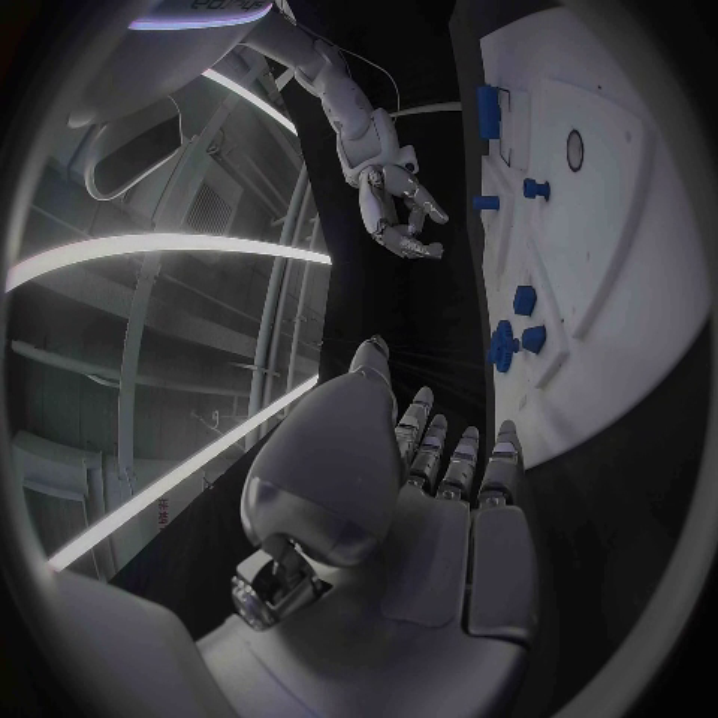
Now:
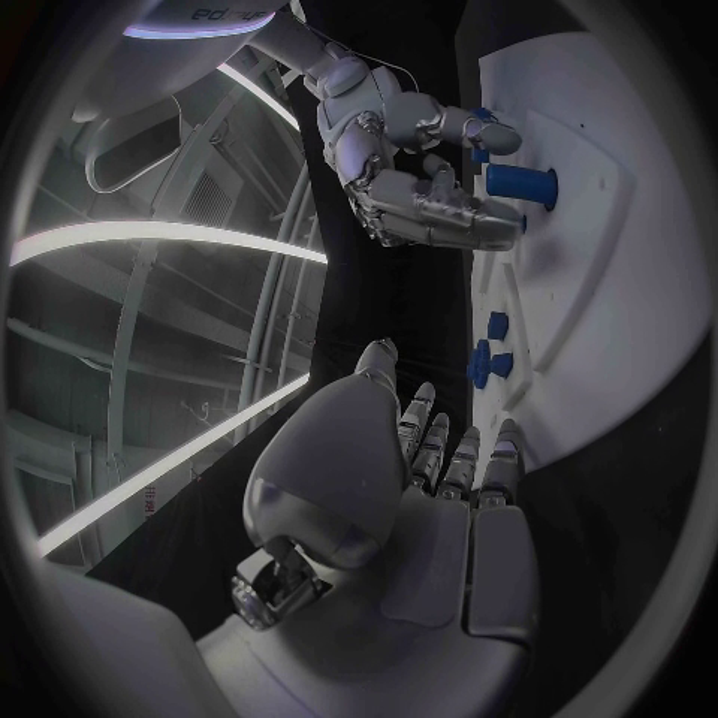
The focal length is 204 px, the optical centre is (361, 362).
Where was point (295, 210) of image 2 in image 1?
[296, 213]
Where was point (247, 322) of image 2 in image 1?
[253, 328]
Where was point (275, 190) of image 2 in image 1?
[275, 195]
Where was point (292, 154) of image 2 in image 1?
[289, 158]
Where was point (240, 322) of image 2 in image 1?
[246, 328]
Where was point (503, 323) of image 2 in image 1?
[530, 296]
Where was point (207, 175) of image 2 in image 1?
[206, 185]
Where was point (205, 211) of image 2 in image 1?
[206, 221]
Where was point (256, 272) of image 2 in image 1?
[260, 278]
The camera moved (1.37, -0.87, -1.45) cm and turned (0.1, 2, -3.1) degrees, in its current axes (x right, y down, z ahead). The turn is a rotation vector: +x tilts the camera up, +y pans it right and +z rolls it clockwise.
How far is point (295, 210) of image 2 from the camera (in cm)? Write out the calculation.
Same point in image 1: (296, 213)
Lens distortion: too large to triangulate
Depth: about 240.1 cm
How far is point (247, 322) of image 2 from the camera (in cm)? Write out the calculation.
Same point in image 1: (253, 328)
Lens distortion: too large to triangulate
Depth: about 241.0 cm
